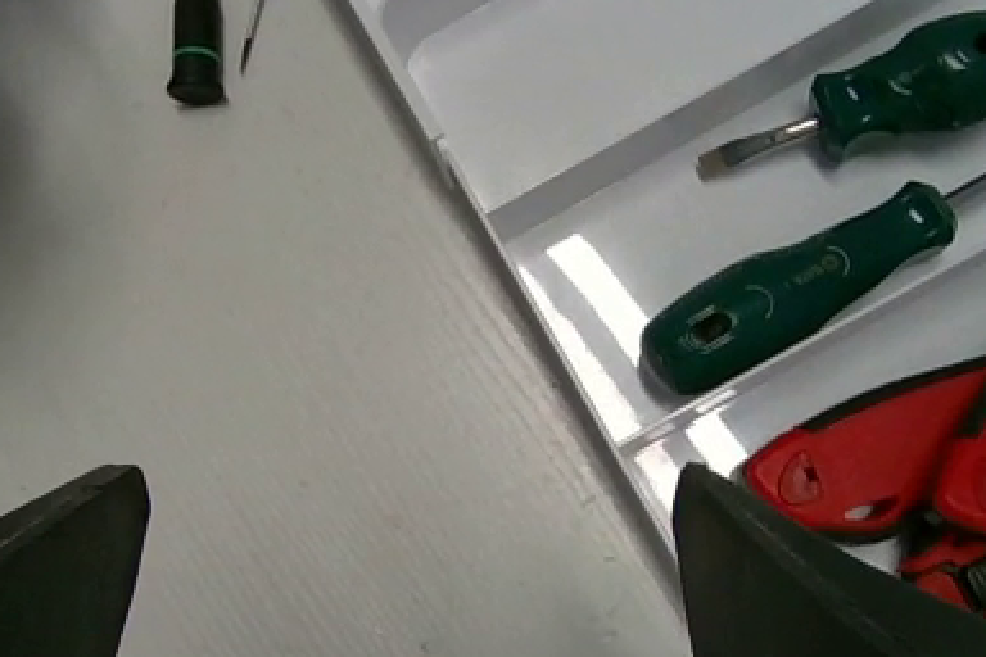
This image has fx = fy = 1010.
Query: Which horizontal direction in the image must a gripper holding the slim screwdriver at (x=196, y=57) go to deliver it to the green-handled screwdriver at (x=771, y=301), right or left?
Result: Right
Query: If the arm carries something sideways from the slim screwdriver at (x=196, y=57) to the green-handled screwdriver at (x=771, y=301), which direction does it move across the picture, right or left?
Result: Right
